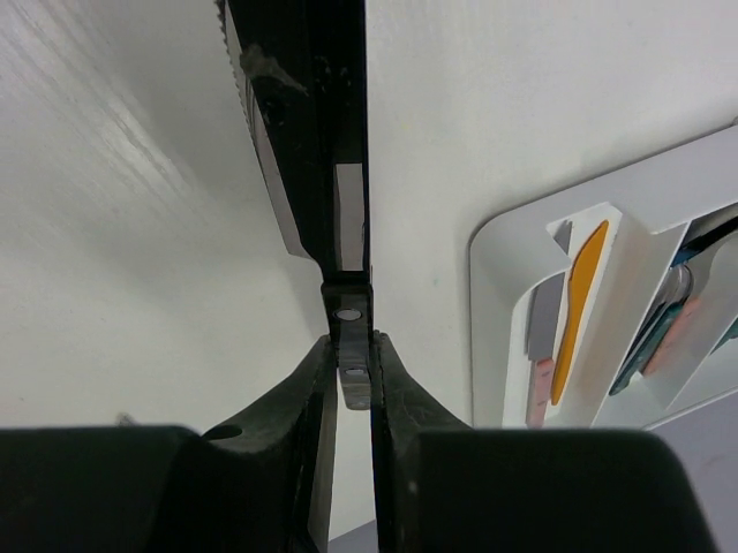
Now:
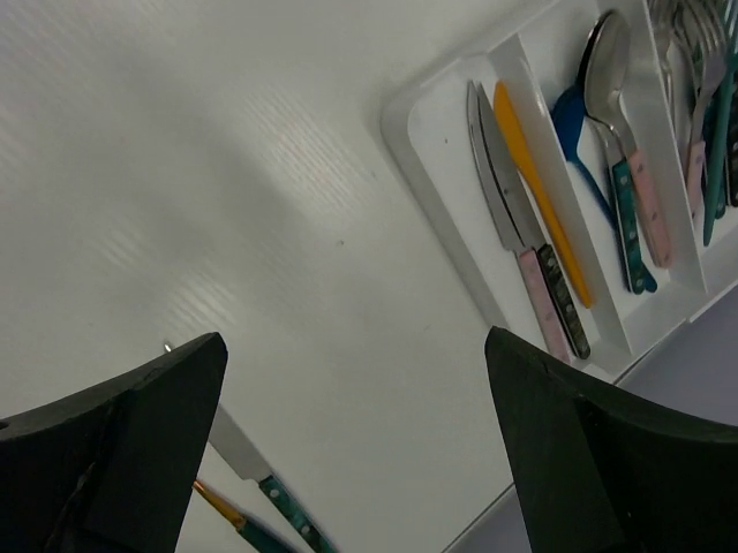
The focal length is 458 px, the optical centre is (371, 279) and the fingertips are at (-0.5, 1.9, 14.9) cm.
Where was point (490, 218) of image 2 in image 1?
[528, 330]
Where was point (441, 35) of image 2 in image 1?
[596, 148]
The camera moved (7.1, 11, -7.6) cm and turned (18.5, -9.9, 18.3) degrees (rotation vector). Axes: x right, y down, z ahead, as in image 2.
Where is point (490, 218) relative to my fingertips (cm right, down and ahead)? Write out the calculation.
In image 1: (528, 330)
Lens distortion: small
Corrected for the turn = (528, 330) rotated by (-18.5, 9.9, -18.3) degrees = (675, 423)
Disparity in y = 423 − 218 = 205 px
Pixels from centre = 423 − 279 = 144 px
Depth = (focal length × move down − pixels from centre × move ahead) / disparity = (458 × 11 − 144 × (-7.6)) / 205 = (5038 − (-1094.4)) / 205 = 6132.4 / 205 = 29.9 cm
Right of the camera = (x − centre x) × depth / focal length = (490 − 371) × 29.9 / 458 = 7.8 cm
Down from the camera = (y − centre y) × depth / focal length = (218 − 279) × 29.9 / 458 = -4.0 cm
Offset = (right, down, depth) − fingertips = (7.8, -4.0, 29.9) − (-0.5, 1.9, 14.9) = (8.3, -5.9, 15.0) cm
Between the fingers? no
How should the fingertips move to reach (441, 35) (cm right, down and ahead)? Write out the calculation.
In image 1: (596, 148)
Lens distortion: small
Corrected for the turn = (596, 148) rotated by (-18.5, 9.9, -18.3) degrees = (651, 214)
Disparity in x = 651 − 441 = 210 px
Pixels from centre = 651 − 371 = 280 px
Depth = (focal length × move right − pixels from centre × move ahead) / disparity = (458 × 7.1 − 280 × (-7.6)) / 210 = (3251.8 − (-2128)) / 210 = 5379.8 / 210 = 25.6 cm
Right of the camera ≈ 3.9 cm
Down from the camera ≈ -13.9 cm
Offset = (right, down, depth) − fingertips = (3.9, -13.9, 25.6) − (-0.5, 1.9, 14.9) = (4.4, -15.8, 10.7) cm
Between the fingers? no
